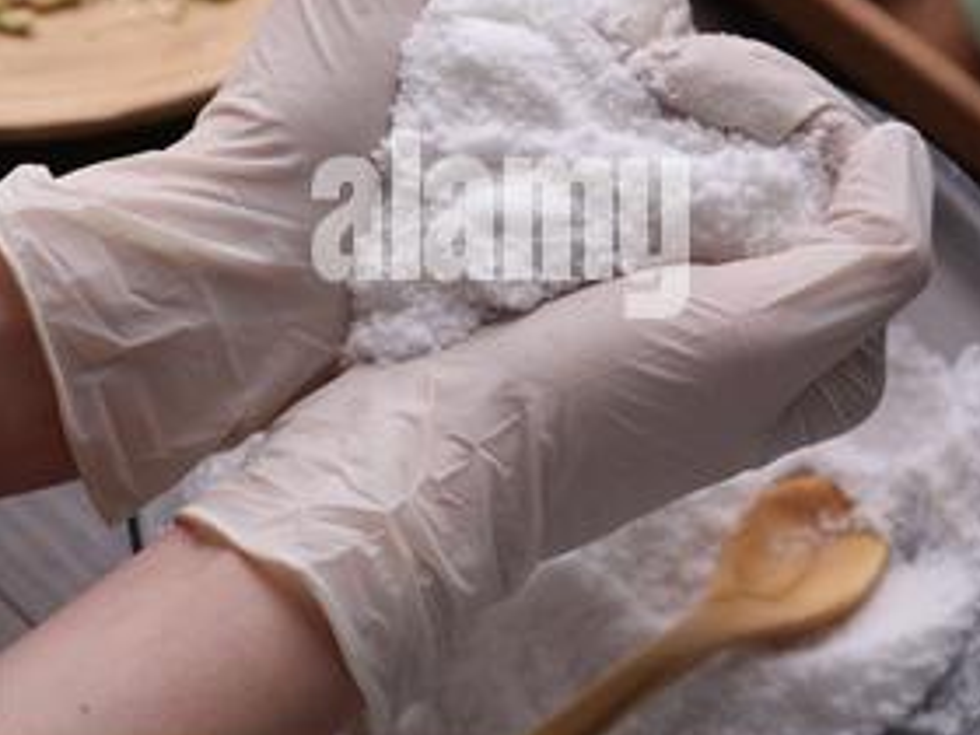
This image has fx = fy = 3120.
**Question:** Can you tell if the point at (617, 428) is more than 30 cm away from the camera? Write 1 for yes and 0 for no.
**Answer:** 1

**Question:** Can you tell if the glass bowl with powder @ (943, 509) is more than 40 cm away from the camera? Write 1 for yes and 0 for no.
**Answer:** 1

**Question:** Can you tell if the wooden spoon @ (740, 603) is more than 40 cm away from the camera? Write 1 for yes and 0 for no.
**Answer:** 1

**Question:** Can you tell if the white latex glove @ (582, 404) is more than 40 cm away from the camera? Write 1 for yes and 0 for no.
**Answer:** 1

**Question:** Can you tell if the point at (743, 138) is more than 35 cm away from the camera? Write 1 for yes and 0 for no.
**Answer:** 1

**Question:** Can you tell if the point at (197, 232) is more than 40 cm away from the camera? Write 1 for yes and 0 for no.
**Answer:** 1

